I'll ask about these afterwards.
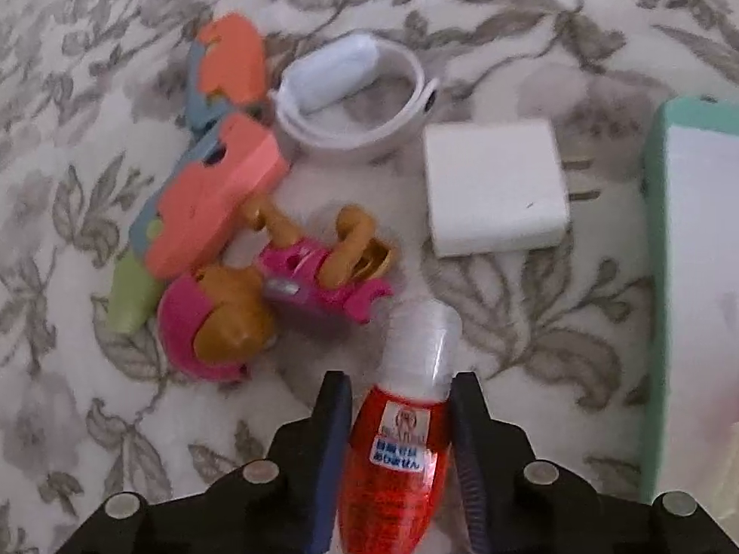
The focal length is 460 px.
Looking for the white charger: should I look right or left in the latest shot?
right
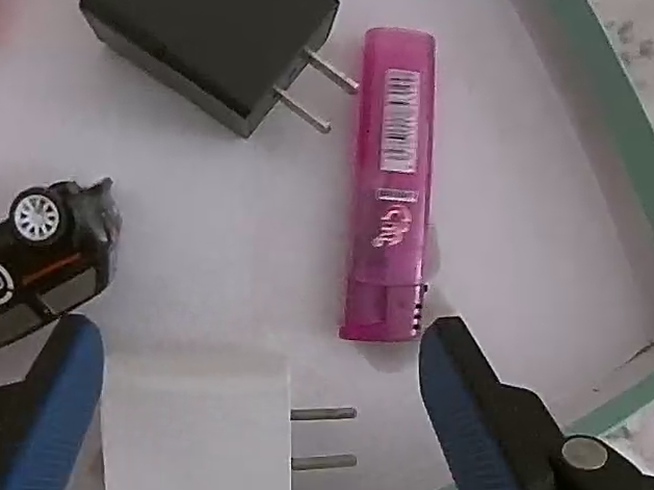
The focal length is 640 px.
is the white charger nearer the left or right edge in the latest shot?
left
